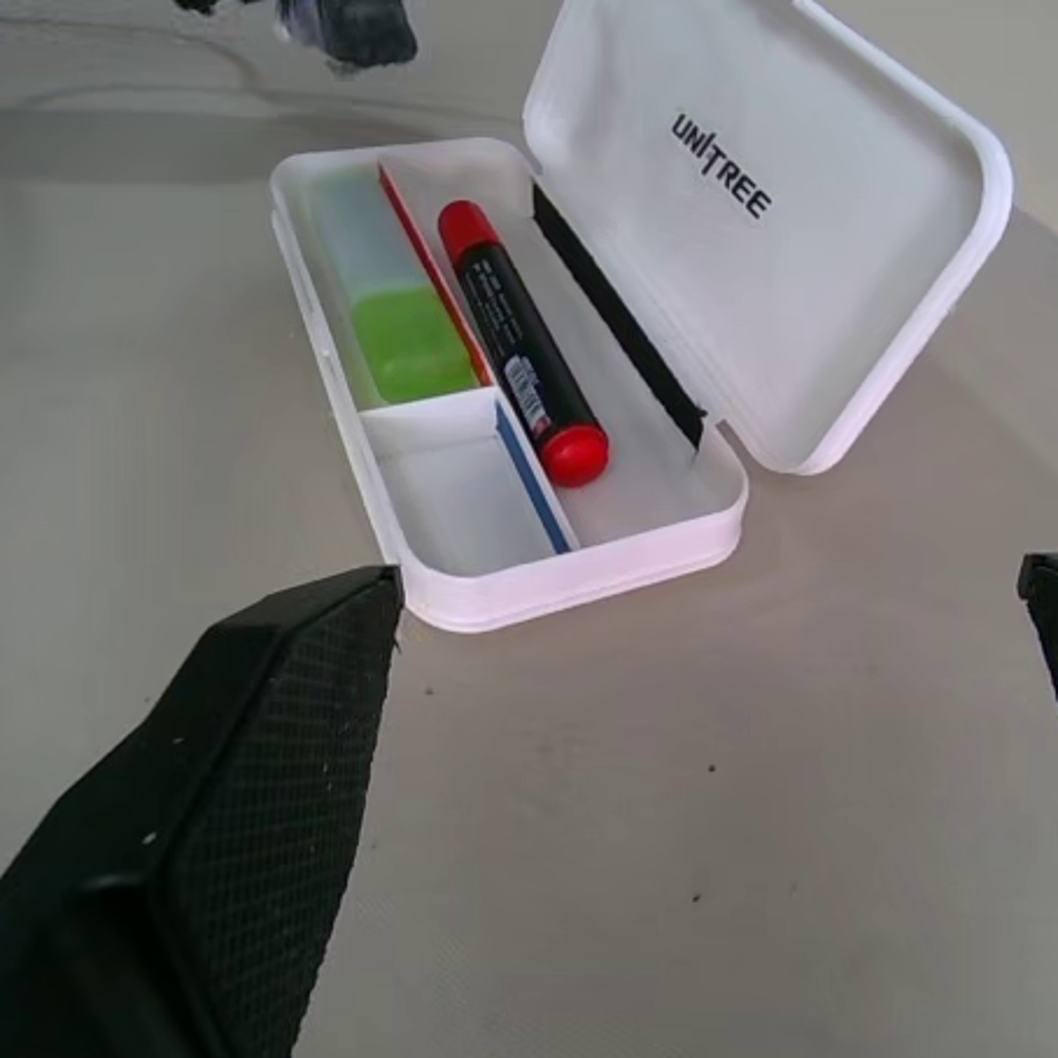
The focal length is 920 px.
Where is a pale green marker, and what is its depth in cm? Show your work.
Location: (408, 341)
Opposite edges: (348, 304), (426, 272)
Size in pixels = sqrt((426 - 348)^2 + (304 - 272)^2) = 84 px
Physical size: about 2.4 cm
Distance = focal length * physical size / size in pixels = 920 * 2.4 / 84 = 26.3 cm
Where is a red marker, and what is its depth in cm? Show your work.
Location: (569, 436)
Opposite edges: (490, 359), (548, 329)
Size in pixels = sqrt((548 - 490)^2 + (359 - 329)^2) = 65 px
Physical size: about 1.7 cm
Distance = focal length * physical size / size in pixels = 920 * 1.7 / 65 = 24.1 cm
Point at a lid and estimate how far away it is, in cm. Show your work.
Location: (786, 203)
Opposite edges: (637, 315), (845, 28)
Size in pixels = sqrt((845 - 637)^2 + (315 - 28)^2) = 354 px
Physical size: about 8.9 cm
Distance = focal length * physical size / size in pixels = 920 * 8.9 / 354 = 23.1 cm
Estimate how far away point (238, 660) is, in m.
0.072
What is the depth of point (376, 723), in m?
0.095
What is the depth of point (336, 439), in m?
0.238
